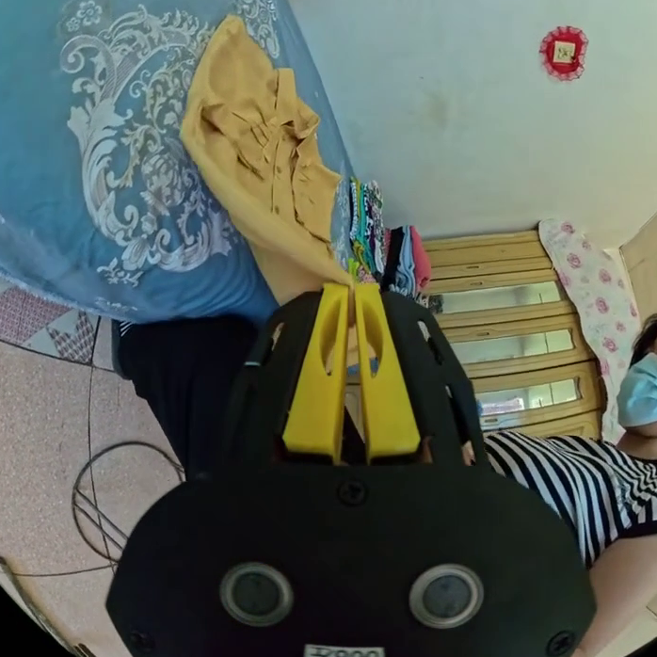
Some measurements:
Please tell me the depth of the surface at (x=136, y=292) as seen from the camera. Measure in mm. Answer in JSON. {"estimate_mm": 305}
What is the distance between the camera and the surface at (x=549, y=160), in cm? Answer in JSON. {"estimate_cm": 110.0}
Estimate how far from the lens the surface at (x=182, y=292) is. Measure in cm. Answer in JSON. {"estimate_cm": 34.7}
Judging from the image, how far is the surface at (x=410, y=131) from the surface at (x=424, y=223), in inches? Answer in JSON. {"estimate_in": 37.8}
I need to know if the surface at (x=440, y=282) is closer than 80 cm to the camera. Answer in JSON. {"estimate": false}
